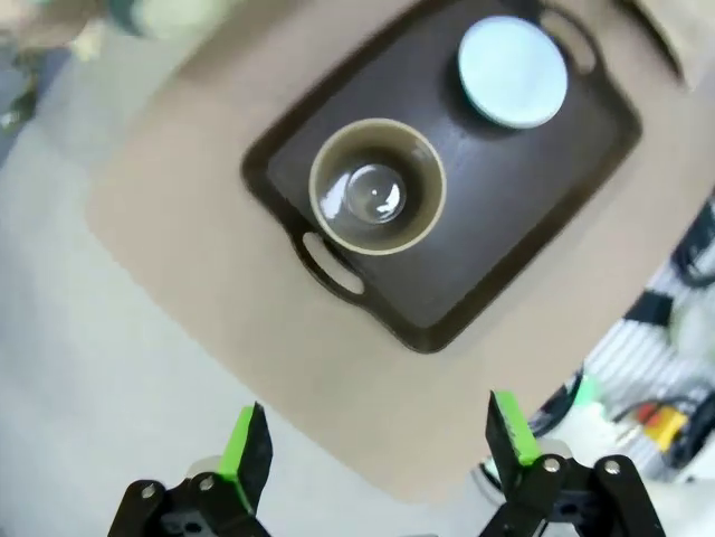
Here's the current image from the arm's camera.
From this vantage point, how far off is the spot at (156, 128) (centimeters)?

40.8 cm or so.

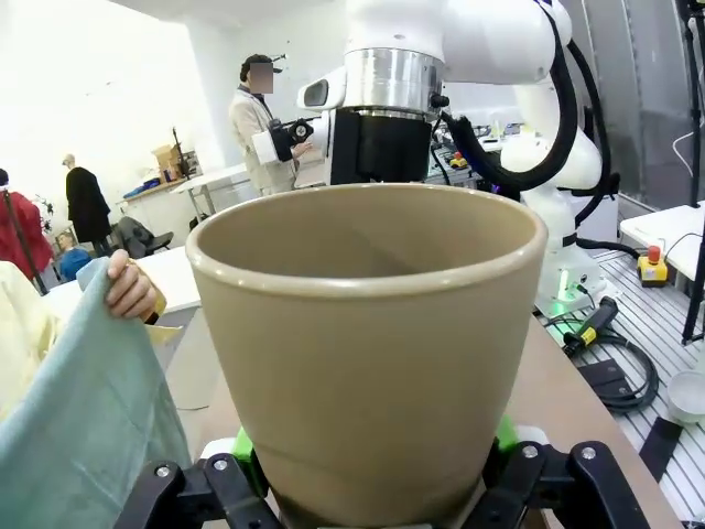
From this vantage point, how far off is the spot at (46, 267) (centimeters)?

268.2 cm or so.

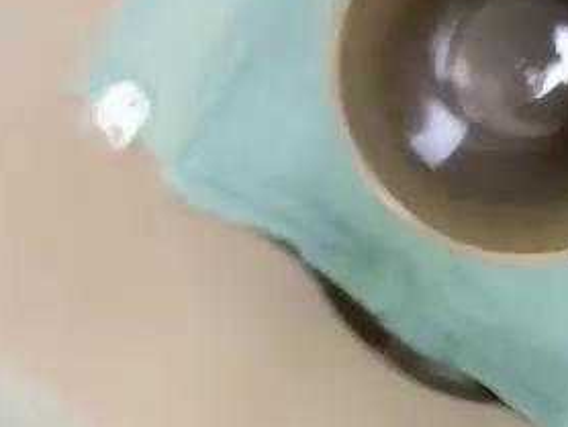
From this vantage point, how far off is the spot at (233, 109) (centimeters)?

33.0 cm or so.

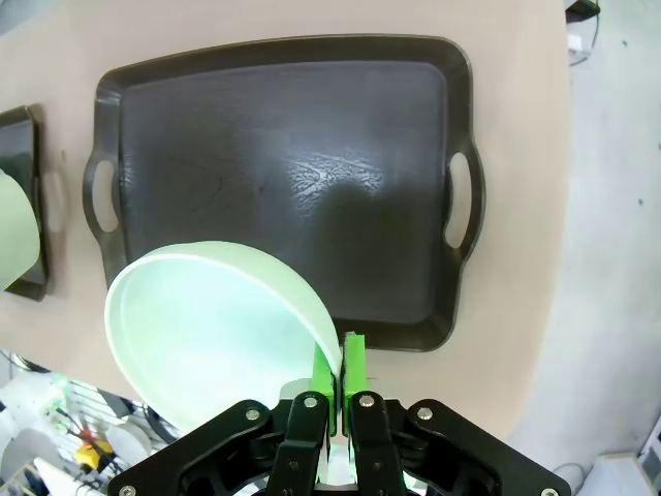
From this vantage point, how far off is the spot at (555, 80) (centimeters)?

28.5 cm or so.

